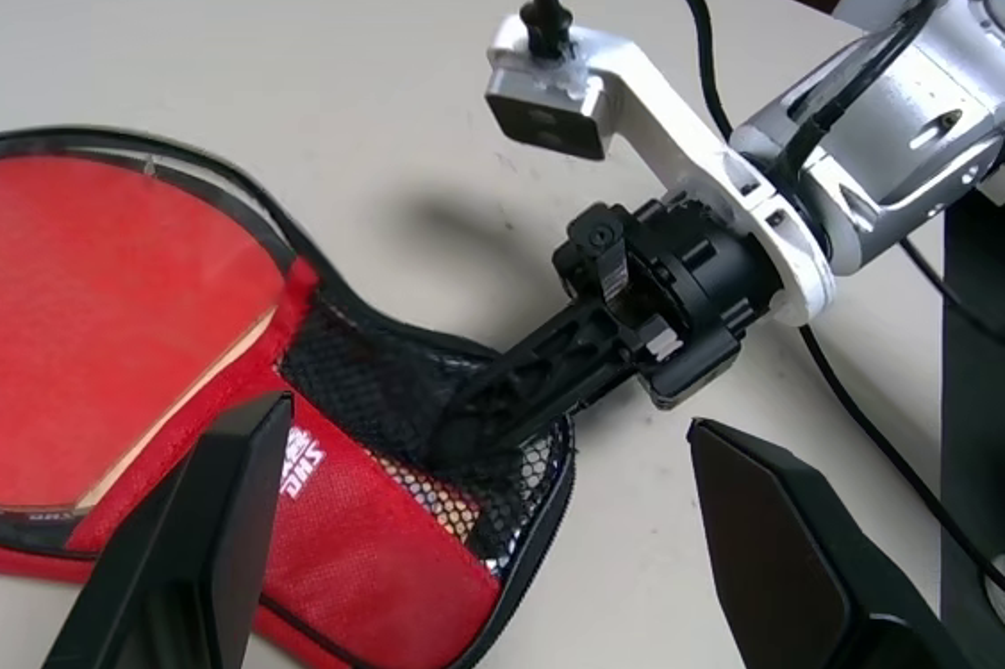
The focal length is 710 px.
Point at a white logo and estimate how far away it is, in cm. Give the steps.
Pixel: (304, 457)
Endpoints: (297, 496), (308, 432)
Apparent span = √((308 - 297)² + (496 - 432)²) = 65 px
Physical span ≈ 2.4 cm
Distance from the camera = focal length × physical span / apparent span = 710 × 2.4 / 65 = 26.2 cm
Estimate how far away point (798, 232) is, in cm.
21.2
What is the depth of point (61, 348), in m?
0.254
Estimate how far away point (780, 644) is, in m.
0.095
